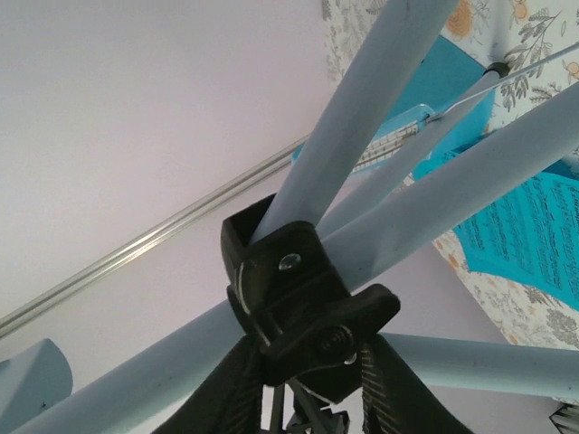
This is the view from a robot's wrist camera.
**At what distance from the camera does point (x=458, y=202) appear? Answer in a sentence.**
The image puts point (x=458, y=202) at a depth of 4.2 in.

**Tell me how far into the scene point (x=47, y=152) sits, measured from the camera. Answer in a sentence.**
Seen from the camera, point (x=47, y=152) lies at a depth of 23.1 in.

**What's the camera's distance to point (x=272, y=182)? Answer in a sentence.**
Relative to the camera, point (x=272, y=182) sits at a depth of 36.1 in.

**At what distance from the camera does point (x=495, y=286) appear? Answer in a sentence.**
Point (x=495, y=286) is at a depth of 23.6 in.

